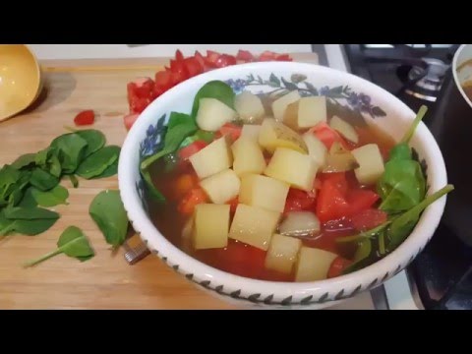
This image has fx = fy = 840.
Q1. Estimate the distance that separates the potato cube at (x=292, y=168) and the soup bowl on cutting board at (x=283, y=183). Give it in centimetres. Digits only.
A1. 1.3

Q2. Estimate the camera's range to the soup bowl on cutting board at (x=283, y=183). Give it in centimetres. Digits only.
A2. 60.3

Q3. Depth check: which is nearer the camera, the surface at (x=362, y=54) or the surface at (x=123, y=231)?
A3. surface at (x=123, y=231)

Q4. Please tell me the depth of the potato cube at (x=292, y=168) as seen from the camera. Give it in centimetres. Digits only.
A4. 60.5

